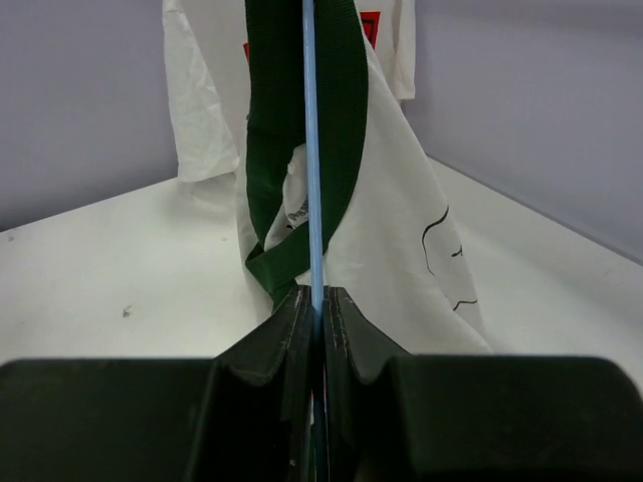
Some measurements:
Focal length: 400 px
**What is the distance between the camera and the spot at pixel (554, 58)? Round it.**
53 cm

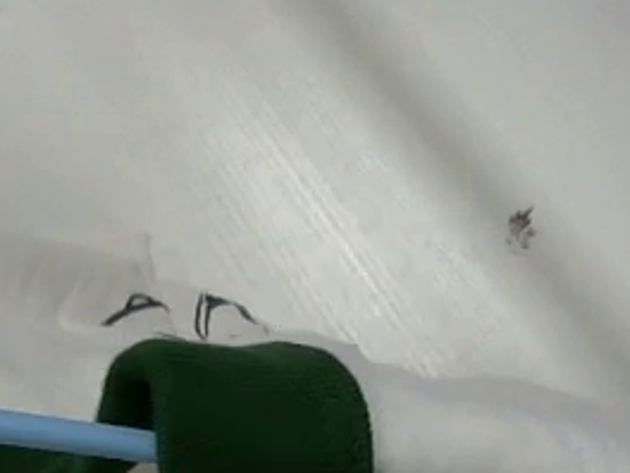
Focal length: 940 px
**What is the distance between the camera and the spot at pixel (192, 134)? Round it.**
49 cm

